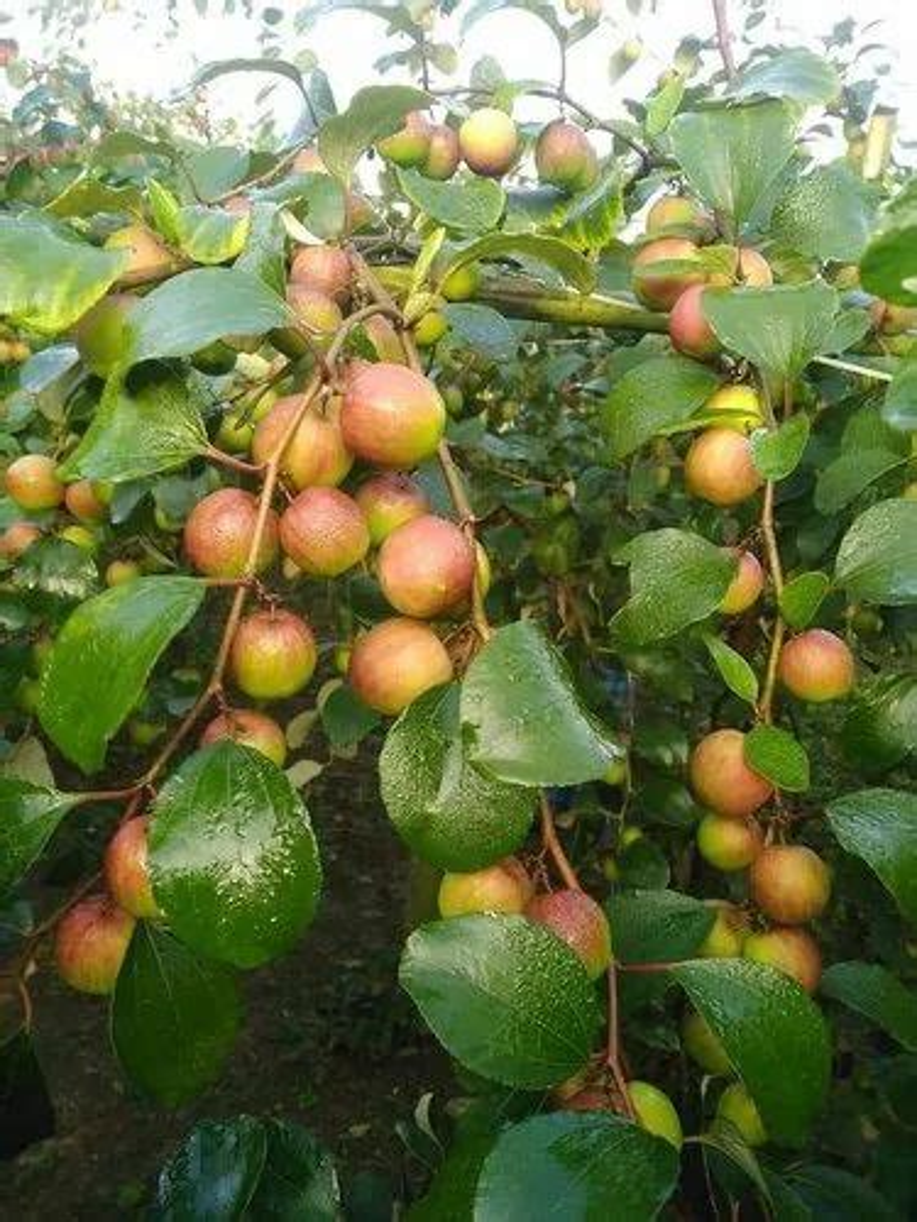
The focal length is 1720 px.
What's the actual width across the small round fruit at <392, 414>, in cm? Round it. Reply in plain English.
Side to side, the width of the small round fruit at <392, 414> is about 4 cm.
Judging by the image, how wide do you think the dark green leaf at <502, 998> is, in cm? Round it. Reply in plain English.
Side to side, the width of the dark green leaf at <502, 998> is about 5 cm.
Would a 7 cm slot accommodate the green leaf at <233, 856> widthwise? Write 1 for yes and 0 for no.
1
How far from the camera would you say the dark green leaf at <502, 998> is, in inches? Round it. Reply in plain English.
The distance between the lens and the dark green leaf at <502, 998> is 22 in.
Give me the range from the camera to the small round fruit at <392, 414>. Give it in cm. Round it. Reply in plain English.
The small round fruit at <392, 414> sits 60 cm from the camera.
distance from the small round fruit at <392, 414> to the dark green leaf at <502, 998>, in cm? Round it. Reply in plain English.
The direct distance between the small round fruit at <392, 414> and the dark green leaf at <502, 998> works out to 20 cm.
